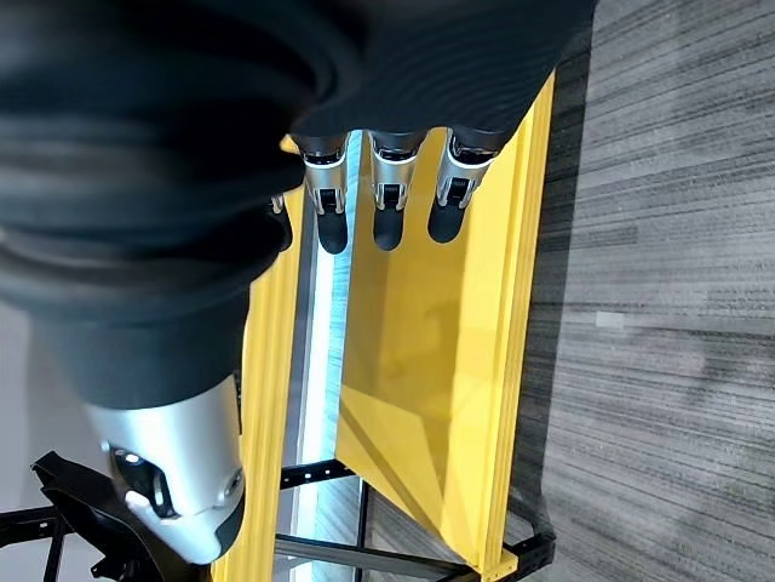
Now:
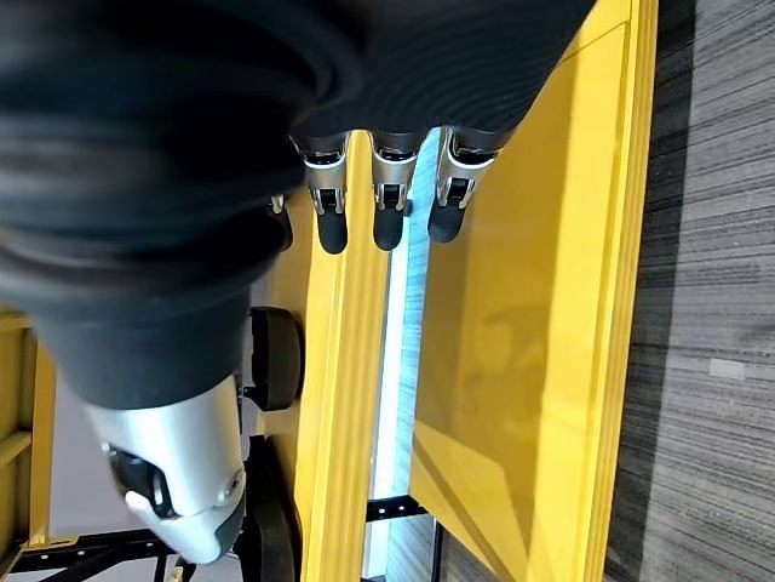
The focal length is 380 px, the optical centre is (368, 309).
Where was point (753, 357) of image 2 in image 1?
[631, 307]
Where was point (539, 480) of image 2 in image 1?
[452, 426]
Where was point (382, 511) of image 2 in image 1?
[308, 475]
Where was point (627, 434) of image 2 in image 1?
[528, 384]
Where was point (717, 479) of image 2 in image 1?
[601, 416]
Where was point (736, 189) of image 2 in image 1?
[622, 160]
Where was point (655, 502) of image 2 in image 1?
[551, 442]
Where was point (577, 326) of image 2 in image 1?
[485, 280]
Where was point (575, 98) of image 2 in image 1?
hidden
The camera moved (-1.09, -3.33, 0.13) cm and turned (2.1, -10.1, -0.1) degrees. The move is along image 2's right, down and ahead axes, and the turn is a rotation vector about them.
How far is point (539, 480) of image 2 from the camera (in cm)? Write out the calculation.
In image 1: (452, 426)
Lens distortion: small
Corrected for the turn = (452, 426) rotated by (-2.1, 10.1, 0.1) degrees = (527, 449)
Shift in y = 449 - 480 = -31 px
Pixels from centre = 449 - 309 = 140 px
Depth = (focal length · move down - pixels from centre · move ahead) / shift = (380 · (-3.33) - 140 · 0.13) / (-31) = (-1265.4 - 18.2) / (-31) = -1283.6 / (-31) = 41.4 cm
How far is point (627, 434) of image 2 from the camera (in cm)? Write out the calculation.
In image 1: (528, 384)
Lens distortion: small
Corrected for the turn = (528, 384) rotated by (-2.1, 10.1, 0.1) degrees = (616, 407)
Shift in y = 407 - 434 = -27 px
Pixels from centre = 407 - 309 = 98 px
Depth = (focal length · move down - pixels from centre · move ahead) / shift = (380 · (-3.33) - 98 · 0.13) / (-27) = (-1265.4 - 12.74) / (-27) = -1278.14 / (-27) = 47.3 cm
